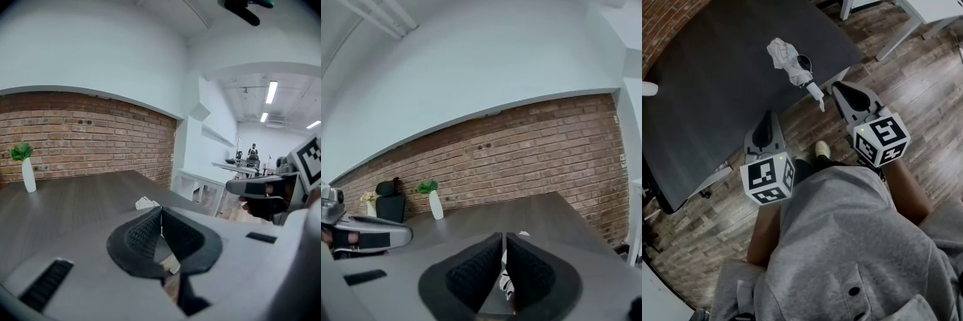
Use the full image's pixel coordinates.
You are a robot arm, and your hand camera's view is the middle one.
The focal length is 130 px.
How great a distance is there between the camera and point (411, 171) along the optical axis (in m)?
1.281

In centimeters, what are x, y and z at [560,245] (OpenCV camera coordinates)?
(24.1, 26.9, 31.8)

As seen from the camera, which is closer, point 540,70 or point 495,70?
point 540,70

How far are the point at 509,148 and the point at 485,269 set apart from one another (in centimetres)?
94.2

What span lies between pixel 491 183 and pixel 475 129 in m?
0.453

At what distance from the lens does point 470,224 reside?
2.261 feet

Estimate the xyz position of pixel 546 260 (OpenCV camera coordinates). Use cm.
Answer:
(3.4, 5.4, 5.4)

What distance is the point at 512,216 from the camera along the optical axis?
2.139 ft

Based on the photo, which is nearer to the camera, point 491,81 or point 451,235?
point 451,235

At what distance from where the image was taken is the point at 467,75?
0.935 meters

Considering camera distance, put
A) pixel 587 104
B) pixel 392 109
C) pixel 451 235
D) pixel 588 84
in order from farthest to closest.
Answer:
1. pixel 392 109
2. pixel 587 104
3. pixel 588 84
4. pixel 451 235

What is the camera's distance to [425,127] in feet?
3.425

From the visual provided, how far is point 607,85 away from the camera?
24.24 inches

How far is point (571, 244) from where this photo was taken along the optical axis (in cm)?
30.4

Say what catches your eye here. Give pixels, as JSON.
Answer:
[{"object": "umbrella", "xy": [521, 234]}]

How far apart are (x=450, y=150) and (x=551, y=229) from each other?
0.955m

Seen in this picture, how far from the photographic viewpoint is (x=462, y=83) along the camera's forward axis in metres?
0.947

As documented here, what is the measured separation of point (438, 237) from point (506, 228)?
0.355 metres
